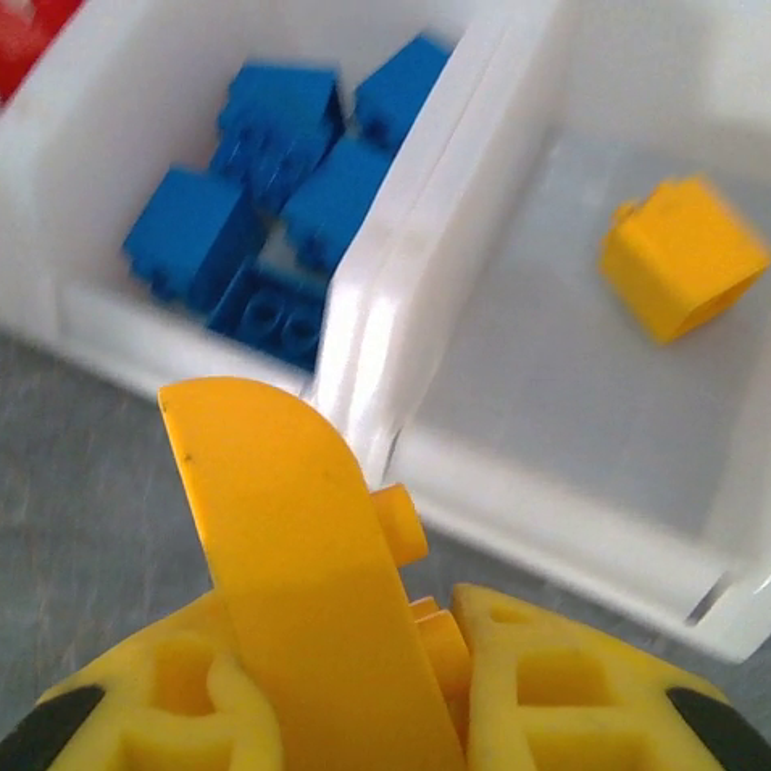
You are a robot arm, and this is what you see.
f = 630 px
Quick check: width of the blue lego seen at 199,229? Approximately 38 mm.
